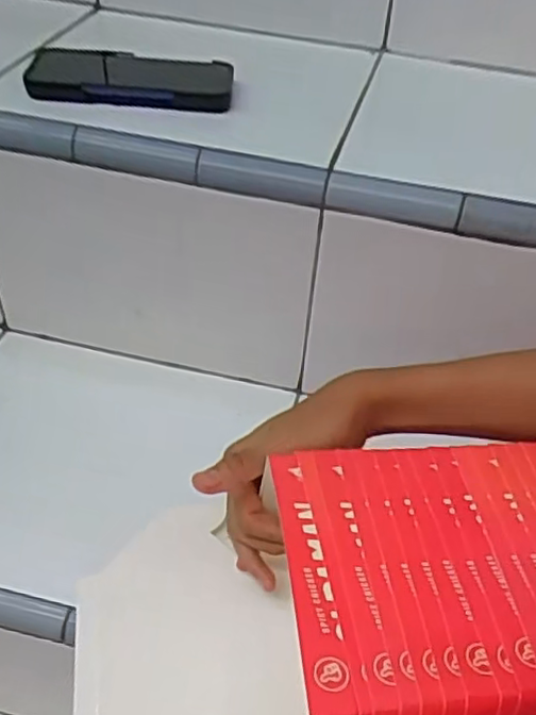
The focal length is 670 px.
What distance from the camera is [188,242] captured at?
599 mm

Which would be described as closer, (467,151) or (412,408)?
(412,408)

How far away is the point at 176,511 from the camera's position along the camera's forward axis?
1.671 ft

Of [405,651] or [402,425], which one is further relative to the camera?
[402,425]

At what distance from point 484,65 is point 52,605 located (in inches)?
25.57

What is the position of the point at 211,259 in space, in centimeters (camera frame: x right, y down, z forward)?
(-4.6, -7.1, 60.5)

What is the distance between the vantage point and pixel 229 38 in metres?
0.789

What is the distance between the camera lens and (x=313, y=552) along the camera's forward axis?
34.8 centimetres

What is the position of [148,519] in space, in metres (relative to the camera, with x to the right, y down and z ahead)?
(-0.092, 0.129, 0.506)

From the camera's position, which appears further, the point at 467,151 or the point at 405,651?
the point at 467,151

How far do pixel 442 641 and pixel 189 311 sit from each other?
401 millimetres

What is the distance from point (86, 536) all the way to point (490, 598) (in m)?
0.306

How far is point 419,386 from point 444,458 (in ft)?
0.184

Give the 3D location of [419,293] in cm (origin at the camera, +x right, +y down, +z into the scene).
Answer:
(12.1, -4.1, 56.3)

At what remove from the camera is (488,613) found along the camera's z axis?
32.4 cm

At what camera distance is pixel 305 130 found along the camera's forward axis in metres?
0.822

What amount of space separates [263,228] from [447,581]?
334mm

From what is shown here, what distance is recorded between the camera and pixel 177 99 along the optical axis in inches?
23.81

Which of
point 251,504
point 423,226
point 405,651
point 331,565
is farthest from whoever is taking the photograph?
point 423,226

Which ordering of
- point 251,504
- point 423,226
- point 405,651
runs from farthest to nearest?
point 423,226 > point 251,504 > point 405,651

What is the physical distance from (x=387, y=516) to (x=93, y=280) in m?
0.373

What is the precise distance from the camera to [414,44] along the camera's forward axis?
2.464 feet

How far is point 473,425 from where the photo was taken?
452 millimetres
